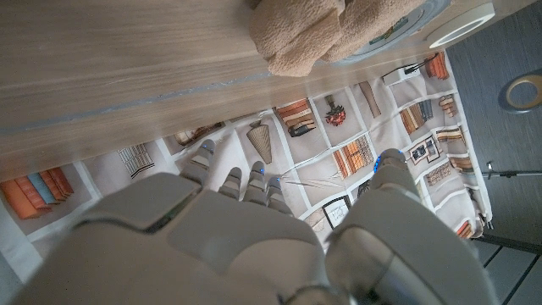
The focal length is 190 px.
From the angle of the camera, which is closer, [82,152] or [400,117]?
[82,152]

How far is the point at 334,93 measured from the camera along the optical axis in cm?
72.8

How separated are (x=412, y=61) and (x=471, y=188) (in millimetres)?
697

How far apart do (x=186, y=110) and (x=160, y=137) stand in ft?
0.594

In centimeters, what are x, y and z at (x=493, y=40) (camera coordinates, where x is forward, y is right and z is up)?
(142.9, 165.8, 83.2)

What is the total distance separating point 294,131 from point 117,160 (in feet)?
1.658

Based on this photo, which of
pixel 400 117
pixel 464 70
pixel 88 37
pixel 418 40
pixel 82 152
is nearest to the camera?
pixel 88 37

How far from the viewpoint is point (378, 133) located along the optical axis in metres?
0.784

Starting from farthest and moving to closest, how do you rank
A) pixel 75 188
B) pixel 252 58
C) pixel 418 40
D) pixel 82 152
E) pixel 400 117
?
1. pixel 400 117
2. pixel 418 40
3. pixel 75 188
4. pixel 82 152
5. pixel 252 58

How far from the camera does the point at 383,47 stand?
27.1 cm

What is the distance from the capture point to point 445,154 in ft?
2.988

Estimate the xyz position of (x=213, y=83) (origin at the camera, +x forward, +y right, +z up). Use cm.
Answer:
(30.8, -9.9, 11.5)

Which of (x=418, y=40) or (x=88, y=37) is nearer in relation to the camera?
(x=88, y=37)

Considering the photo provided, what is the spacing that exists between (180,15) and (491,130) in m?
2.342

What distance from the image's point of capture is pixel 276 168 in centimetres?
63.7

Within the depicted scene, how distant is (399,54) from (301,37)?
0.565 m

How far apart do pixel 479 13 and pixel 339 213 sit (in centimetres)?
59.7

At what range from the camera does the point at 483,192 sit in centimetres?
97.1

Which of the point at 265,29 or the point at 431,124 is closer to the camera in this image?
the point at 265,29

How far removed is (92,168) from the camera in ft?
1.503

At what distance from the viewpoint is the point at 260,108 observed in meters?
0.585

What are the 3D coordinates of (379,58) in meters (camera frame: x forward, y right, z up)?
(0.532, 0.298, 0.262)

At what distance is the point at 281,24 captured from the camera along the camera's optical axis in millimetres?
156
